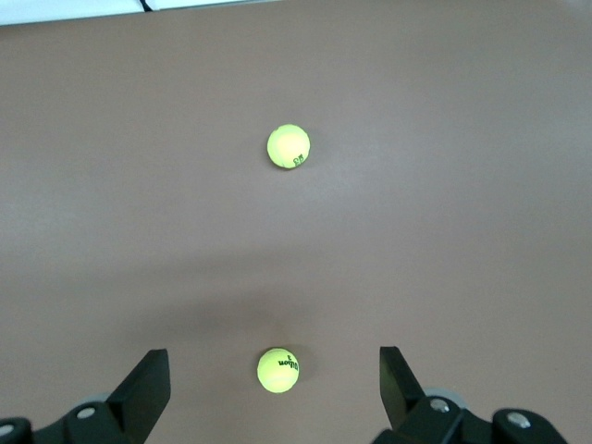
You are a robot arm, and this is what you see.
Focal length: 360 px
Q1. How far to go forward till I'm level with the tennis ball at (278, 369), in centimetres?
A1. About 36.9 cm

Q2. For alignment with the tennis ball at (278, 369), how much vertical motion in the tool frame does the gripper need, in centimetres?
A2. Down: 21.1 cm

